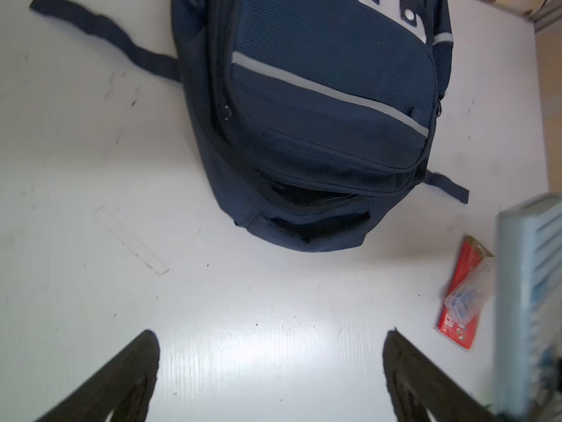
[request] I'm wondering how far point column 422, row 402 is from the red packet near column 457, row 334. Tell me briefly.
[reply] About 424 millimeters, straight-line.
[request] Next, the distance between point column 533, row 14 and point column 510, row 141. Tell me briefly.
[reply] 303 millimeters
[request] Say the depth of point column 422, row 402. Tell me briefly.
[reply] The depth is 71 millimeters.
[request] Which sits closer to the camera, the red packet near column 457, row 334 or point column 533, row 14, in this frame? Tell me briefly.
[reply] The red packet near column 457, row 334, by the look of it.
[request] Seen from the camera, which is farther off, point column 400, row 82 or point column 527, row 309? Tell me briefly.
[reply] Point column 400, row 82, by depth.
[request] Estimate, in the real 3D scene, the distance from point column 400, row 82 to point column 527, row 309. Tell me briefly.
[reply] roughly 218 millimeters
[request] Compute the norm of the vector from point column 24, row 377 to point column 133, row 274. Tell me briefly.
[reply] Estimated: 116 millimeters.
